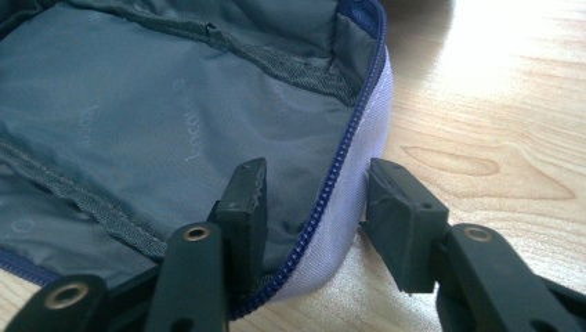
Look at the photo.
I'd like to know which is nearer the camera: point (559, 157) or point (277, 259).

Point (277, 259)

I'd like to know which is nearer the camera: point (256, 121) or point (368, 49).

Point (368, 49)

I'd like to know which is nearer the camera: point (538, 105) or point (358, 317).

Point (358, 317)

